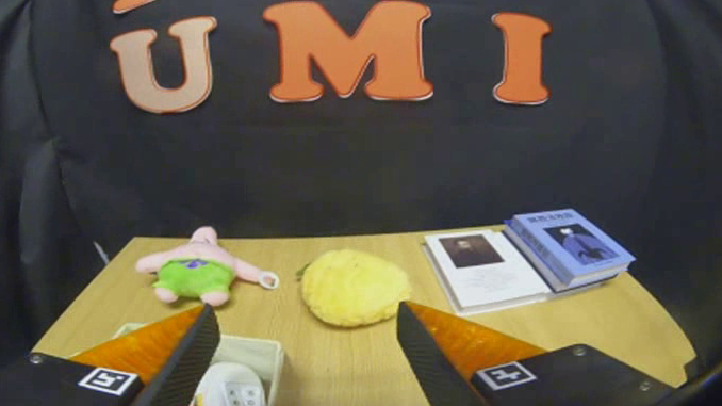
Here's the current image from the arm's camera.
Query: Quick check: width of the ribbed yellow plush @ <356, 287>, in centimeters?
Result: roughly 16.8 cm
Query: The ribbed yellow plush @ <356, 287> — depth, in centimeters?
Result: roughly 49.3 cm
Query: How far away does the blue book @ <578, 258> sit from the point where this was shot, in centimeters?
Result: roughly 51.7 cm
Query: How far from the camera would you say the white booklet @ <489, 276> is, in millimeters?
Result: roughly 582 mm
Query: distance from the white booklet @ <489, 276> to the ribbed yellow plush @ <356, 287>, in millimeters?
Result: roughly 286 mm
